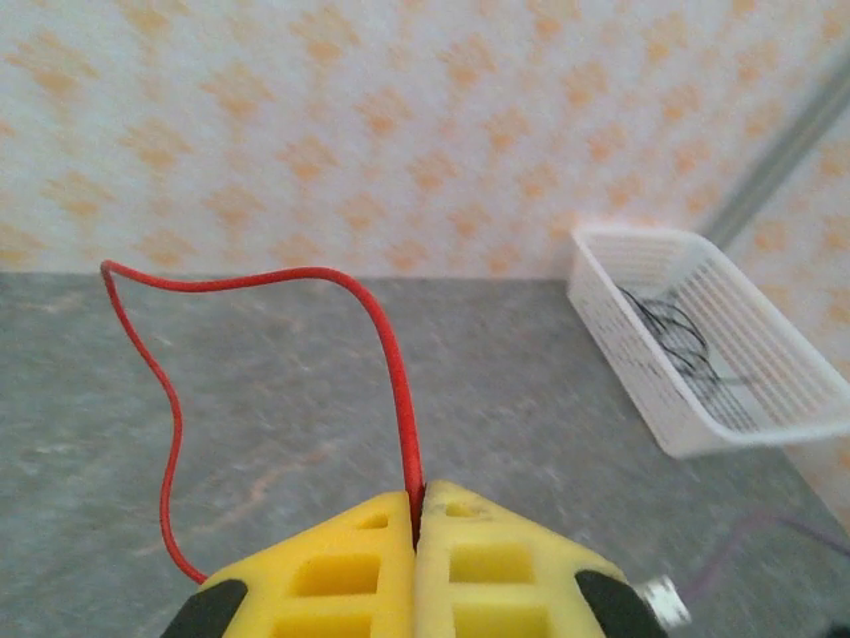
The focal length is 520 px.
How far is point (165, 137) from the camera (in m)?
0.489
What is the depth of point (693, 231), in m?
0.811
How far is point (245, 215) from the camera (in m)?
0.574
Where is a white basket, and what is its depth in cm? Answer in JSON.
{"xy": [792, 399], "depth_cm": 66.4}
